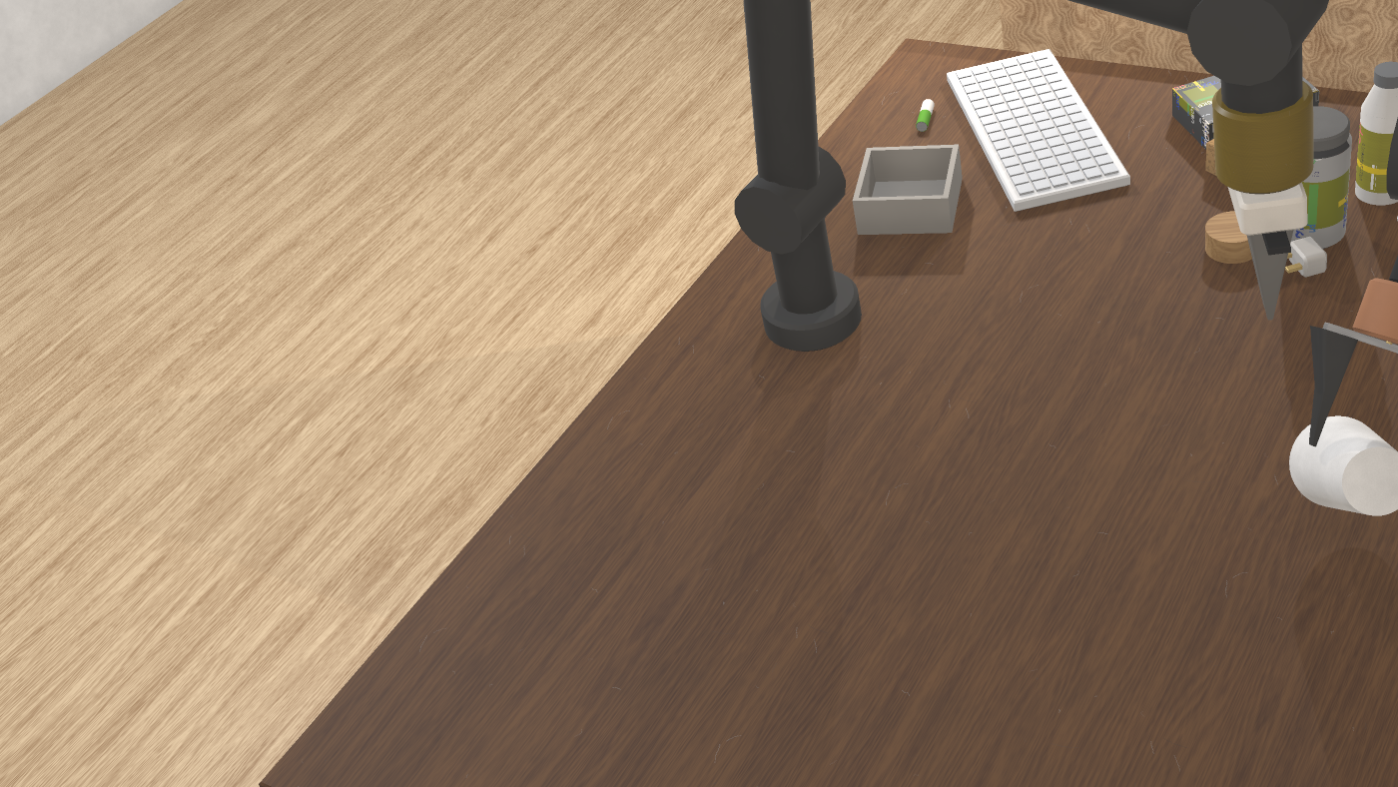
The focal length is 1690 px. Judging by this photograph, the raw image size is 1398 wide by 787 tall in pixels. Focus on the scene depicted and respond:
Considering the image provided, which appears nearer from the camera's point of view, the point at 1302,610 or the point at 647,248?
the point at 1302,610

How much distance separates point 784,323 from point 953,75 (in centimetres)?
51.9

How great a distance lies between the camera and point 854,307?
5.669 feet

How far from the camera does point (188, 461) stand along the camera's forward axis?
2.834 metres

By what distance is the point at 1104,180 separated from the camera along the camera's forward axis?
6.044ft

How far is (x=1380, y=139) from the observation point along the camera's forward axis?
1.694 metres

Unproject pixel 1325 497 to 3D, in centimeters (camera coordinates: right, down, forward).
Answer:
(50.7, 8.4, 136.8)

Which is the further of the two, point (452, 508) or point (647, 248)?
point (647, 248)

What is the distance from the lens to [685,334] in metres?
1.797

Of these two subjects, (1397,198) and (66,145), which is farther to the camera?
(66,145)

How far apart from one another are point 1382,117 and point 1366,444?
0.500 meters

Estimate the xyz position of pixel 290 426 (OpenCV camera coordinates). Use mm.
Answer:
(-691, 57, 2855)

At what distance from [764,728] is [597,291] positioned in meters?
1.689

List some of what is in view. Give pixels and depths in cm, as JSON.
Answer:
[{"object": "tray", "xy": [908, 190], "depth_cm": 191.7}, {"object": "keyboard", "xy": [1036, 131], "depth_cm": 193.6}]

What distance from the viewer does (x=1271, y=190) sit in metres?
1.310

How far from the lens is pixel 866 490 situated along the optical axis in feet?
5.134

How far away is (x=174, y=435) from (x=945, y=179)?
5.131 feet

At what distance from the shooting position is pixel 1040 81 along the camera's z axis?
2.013 meters
